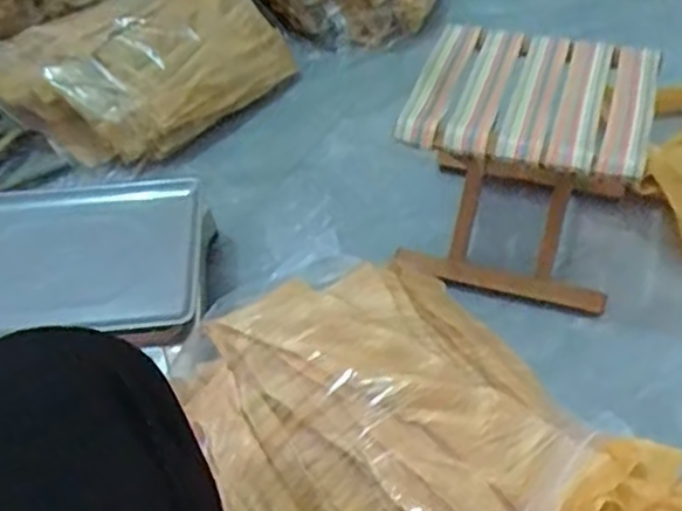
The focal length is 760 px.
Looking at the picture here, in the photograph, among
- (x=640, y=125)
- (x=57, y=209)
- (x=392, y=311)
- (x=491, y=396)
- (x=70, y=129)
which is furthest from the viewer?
(x=70, y=129)

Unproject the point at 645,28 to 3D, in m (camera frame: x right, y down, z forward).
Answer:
(0.574, -0.428, 1.421)

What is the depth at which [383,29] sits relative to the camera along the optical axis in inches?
53.88

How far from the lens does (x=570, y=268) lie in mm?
1022

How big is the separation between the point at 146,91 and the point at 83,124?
11.9 centimetres

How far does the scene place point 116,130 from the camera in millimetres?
1148

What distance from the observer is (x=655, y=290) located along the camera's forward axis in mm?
974

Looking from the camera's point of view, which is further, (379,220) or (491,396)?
(379,220)

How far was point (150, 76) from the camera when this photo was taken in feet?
3.71

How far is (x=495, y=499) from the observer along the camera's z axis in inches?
21.59

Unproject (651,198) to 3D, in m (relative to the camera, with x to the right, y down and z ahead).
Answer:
(0.426, -0.079, 1.037)

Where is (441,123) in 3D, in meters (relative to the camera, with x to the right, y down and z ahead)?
(0.111, -0.146, 0.836)

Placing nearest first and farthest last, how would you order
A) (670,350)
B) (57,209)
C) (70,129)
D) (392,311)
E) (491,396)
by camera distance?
(491,396) < (392,311) < (670,350) < (57,209) < (70,129)

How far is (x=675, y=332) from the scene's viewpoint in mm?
924

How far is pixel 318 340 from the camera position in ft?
2.23

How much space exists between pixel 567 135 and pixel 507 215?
22.9 centimetres

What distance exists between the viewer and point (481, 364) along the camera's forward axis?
673 mm

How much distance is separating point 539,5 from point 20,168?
39.84 inches

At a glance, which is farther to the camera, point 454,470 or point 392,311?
point 392,311

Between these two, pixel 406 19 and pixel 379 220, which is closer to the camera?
pixel 379 220

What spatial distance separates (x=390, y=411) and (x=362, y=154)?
1.890 ft

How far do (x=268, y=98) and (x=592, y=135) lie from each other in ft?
2.06

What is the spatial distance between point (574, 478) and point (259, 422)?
0.27 metres
